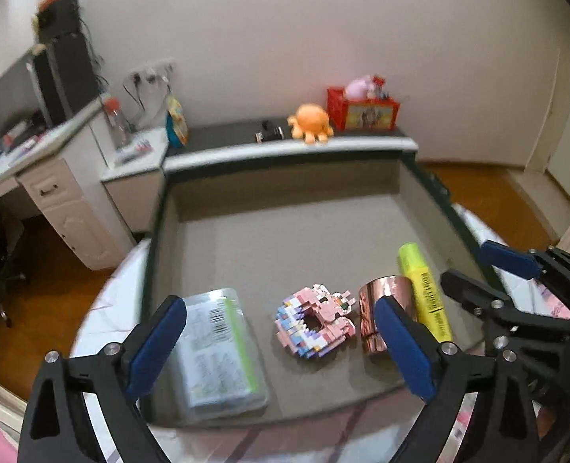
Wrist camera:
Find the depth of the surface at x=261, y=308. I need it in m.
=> 0.196m
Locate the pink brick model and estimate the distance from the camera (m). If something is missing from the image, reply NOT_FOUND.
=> x=313, y=321, 0.174m
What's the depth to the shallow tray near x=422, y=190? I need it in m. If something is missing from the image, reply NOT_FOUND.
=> 0.234m
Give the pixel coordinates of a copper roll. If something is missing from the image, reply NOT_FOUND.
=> x=387, y=287
